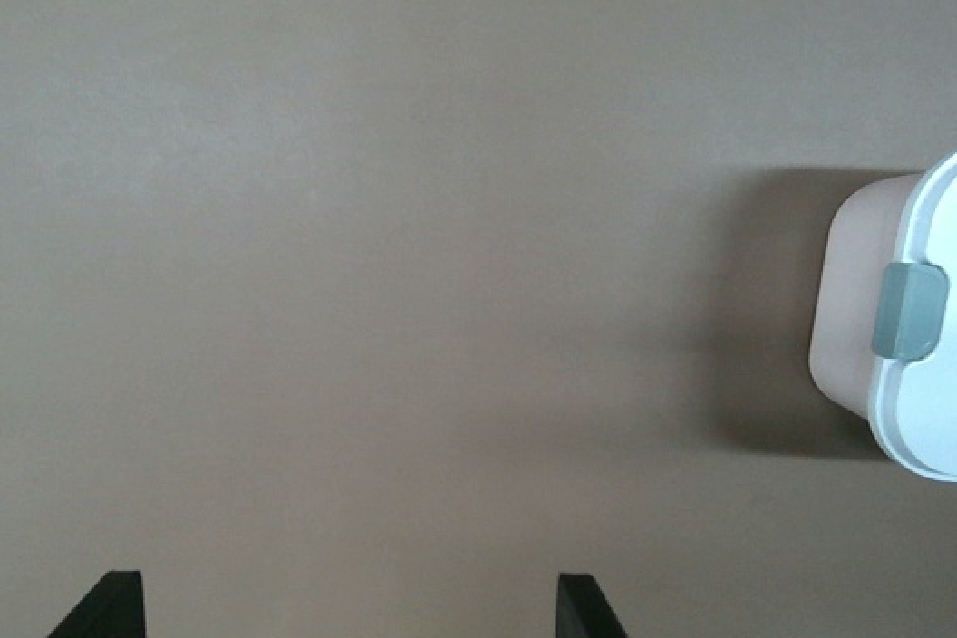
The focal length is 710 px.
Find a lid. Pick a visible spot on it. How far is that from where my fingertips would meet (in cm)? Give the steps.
Where the fingertips would meet: at (349, 612), depth ≈ 16.4 cm
Lid: at (918, 406), depth ≈ 47.9 cm
Forward = object depth - fingertip depth = 47.9 - 16.4 = 31.5 cm
Right of the fingertips ≈ 37.1 cm
Down from the fingertips ≈ -2.1 cm
Distance = sqrt(forward^2 + right^2 + down^2) = sqrt(31.5^2 + 37.1^2 + (-2.1)^2) = 48.7 cm
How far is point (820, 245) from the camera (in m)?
0.61
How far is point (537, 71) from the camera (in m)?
0.60
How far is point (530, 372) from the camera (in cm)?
64.4
